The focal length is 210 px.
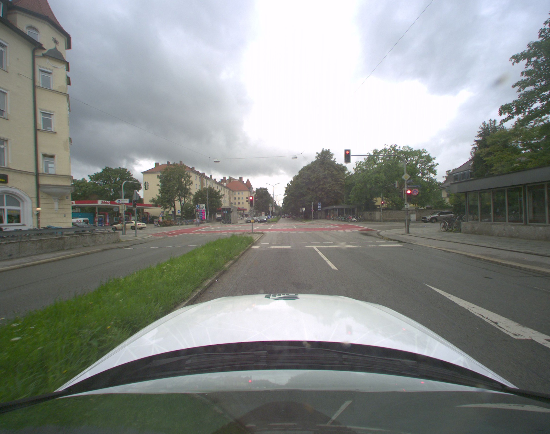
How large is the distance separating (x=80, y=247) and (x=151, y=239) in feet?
15.5

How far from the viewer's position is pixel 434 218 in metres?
27.9

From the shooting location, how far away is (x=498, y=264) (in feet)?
19.5

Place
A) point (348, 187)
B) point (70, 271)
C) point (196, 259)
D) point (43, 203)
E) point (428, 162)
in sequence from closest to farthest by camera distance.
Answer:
point (196, 259)
point (70, 271)
point (43, 203)
point (428, 162)
point (348, 187)

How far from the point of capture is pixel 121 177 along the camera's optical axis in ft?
214

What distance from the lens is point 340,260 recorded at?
6782mm

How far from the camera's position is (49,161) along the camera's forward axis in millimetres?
19271

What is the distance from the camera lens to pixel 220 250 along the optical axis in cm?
650

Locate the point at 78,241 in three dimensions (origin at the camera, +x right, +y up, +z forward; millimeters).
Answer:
(-11053, -1372, 11331)

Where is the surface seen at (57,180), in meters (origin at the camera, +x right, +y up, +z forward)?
(-18.59, 2.96, 17.31)

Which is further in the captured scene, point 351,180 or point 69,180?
point 351,180

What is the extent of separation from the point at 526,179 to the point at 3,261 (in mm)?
21526

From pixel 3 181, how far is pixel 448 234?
29806mm

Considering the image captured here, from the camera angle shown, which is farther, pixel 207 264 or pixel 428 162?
pixel 428 162

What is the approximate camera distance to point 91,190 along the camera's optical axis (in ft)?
203

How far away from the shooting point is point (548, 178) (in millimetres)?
7953

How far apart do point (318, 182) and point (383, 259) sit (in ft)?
161

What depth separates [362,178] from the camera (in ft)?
107

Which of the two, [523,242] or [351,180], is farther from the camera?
[351,180]

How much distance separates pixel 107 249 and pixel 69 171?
40.6ft

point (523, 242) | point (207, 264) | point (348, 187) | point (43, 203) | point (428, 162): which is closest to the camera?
point (207, 264)

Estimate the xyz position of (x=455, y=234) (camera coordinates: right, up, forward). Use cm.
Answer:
(1043, -108, 1214)

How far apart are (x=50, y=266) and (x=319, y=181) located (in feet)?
169
